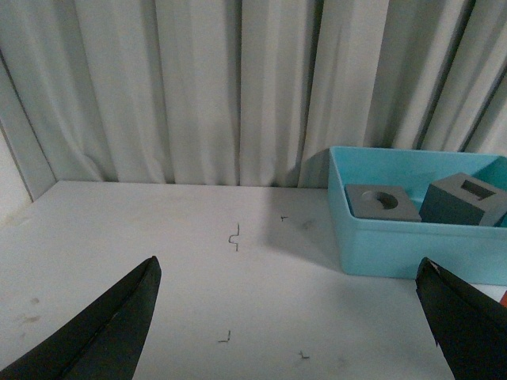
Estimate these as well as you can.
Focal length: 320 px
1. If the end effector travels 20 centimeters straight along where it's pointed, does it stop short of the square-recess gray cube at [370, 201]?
Yep
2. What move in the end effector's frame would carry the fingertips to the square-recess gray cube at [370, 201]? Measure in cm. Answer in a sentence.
Measured from the fingertips in the gripper frame, the square-recess gray cube at [370, 201] lies 17.0 centimeters to the right, 18.0 centimeters down and 33.4 centimeters forward.
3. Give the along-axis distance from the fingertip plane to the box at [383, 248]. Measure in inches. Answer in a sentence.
Along the gripper's pointing direction, the box at [383, 248] lies ahead of the fingertips by 9.7 inches.
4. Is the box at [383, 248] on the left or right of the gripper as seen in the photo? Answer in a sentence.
Measured against the claw, the box at [383, 248] lies right.
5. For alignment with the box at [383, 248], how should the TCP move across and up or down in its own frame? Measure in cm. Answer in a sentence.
To line the gripper up with the box at [383, 248] in its own frame, it should move 16.2 centimeters to the right and 20.0 centimeters down.
